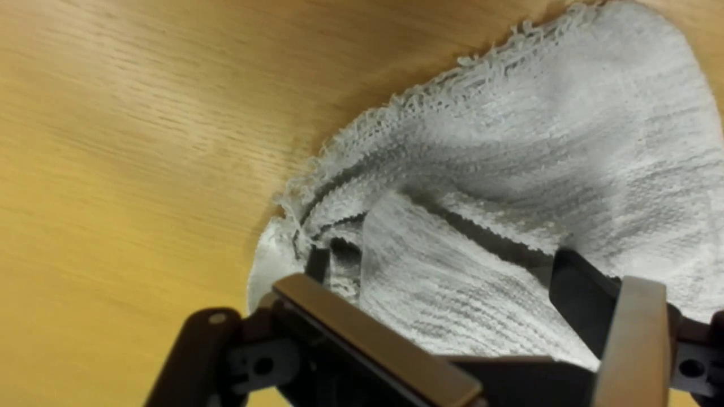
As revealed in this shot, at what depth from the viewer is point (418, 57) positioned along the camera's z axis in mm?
153

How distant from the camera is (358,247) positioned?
185mm

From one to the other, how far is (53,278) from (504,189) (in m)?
0.290

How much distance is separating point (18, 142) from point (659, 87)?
0.285 m

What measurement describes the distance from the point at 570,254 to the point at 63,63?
223 mm

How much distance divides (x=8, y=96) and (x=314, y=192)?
6.12 inches

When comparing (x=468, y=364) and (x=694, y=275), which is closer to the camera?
(x=468, y=364)

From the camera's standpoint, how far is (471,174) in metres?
0.166

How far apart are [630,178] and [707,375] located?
72 millimetres

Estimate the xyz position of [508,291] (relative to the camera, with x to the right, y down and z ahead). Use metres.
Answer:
(0.060, 0.036, 0.174)

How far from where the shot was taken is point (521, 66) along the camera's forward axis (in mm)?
141

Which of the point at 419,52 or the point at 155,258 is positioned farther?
the point at 155,258

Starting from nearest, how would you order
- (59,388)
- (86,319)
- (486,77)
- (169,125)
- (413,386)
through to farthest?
(413,386) < (486,77) < (169,125) < (86,319) < (59,388)

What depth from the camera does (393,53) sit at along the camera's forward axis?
15.4 cm

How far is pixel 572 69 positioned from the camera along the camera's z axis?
14.0 centimetres

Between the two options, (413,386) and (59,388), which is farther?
(59,388)

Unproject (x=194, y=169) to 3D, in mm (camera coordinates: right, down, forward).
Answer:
(-83, -18, 202)

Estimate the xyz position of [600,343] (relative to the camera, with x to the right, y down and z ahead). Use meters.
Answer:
(0.074, 0.043, 0.130)

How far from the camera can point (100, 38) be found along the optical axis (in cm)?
17.0

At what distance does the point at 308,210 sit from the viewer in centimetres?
17.6

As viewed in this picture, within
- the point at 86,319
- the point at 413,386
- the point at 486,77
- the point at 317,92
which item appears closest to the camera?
the point at 413,386

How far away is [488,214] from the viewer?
0.163 metres

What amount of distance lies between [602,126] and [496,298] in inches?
3.11
